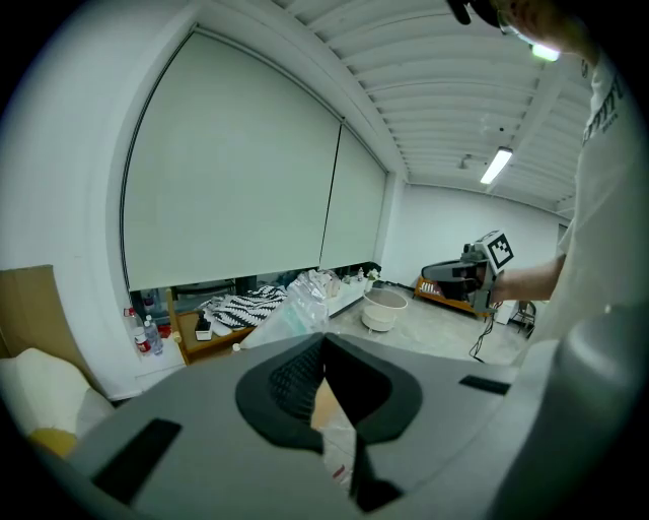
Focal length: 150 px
**Question:** camera to the point at (338, 201) distance pls
**Answer:** approx. 1.81 m

**Question:** Let me know the depth of the point at (425, 195).
**Answer:** approx. 3.20 m

**Question:** Now determine: the point at (217, 320) or the point at (206, 284), which is farther from the camera?
**Answer:** the point at (206, 284)

**Question:** depth check: the point at (333, 135) beyond the point at (218, 298)? True or false?
**Answer:** true

**Question:** How far does the point at (299, 275) lie from the point of view of this shot?
**Answer:** approx. 1.77 m

